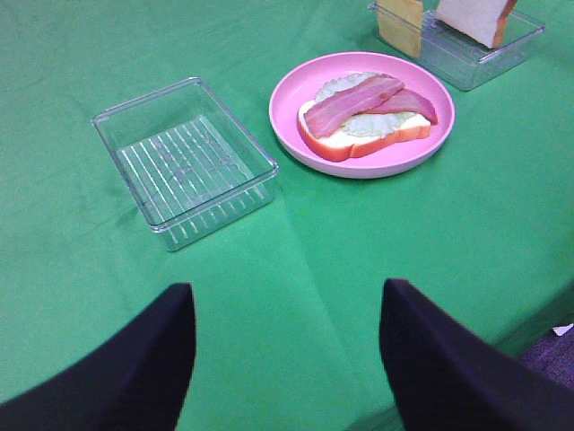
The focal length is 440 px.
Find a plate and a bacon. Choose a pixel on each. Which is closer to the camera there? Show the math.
Plate: at (300, 85), depth ≈ 56.5 cm
Bacon: at (327, 114), depth ≈ 50.7 cm
Comparison: 50.7 < 56.5
Answer: bacon
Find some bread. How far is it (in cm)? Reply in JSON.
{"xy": [481, 20], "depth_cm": 61.4}
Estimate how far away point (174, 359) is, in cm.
10.1
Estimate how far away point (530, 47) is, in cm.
58.1
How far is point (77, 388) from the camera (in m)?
0.071
